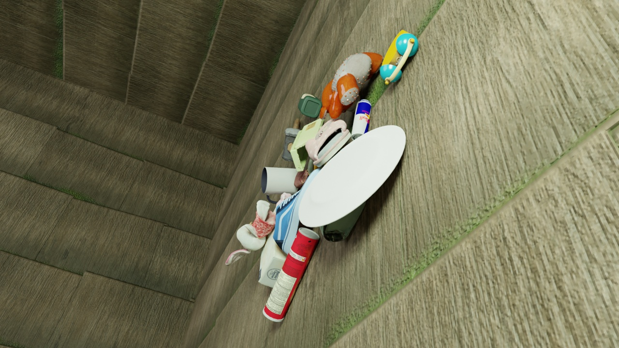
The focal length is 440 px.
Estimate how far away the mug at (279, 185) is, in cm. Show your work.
Edge pixels: (261, 188), (297, 189)
Real size across the line of sight ≈ 10.9 cm
Size in pixels = √((297 − 261)² + (189 − 188)²) = 36 px
Depth = focal length × real size ÷ size in pixels = 440 × 10.9 ÷ 36 = 133.2 cm
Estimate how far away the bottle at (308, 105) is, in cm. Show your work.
Edge pixels: (299, 100), (320, 110)
Real size across the line of sight ≈ 7.7 cm
Size in pixels = √((320 − 299)² + (110 − 100)²) = 23 px
Depth = focal length × real size ÷ size in pixels = 440 × 7.7 ÷ 23 = 147.3 cm
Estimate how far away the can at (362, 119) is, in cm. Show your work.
Edge pixels: (364, 99), (356, 138)
Real size across the line of sight ≈ 8.4 cm
Size in pixels = √((364 − 356)² + (138 − 99)²) = 40 px
Depth = focal length × real size ÷ size in pixels = 440 × 8.4 ÷ 40 = 92.4 cm
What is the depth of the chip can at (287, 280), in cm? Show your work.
Edge pixels: (311, 230), (270, 320)
Real size across the line of sight ≈ 22.3 cm
Size in pixels = √((311 − 270)² + (320 − 230)²) = 99 px
Depth = focal length × real size ÷ size in pixels = 440 × 22.3 ÷ 99 = 99.1 cm
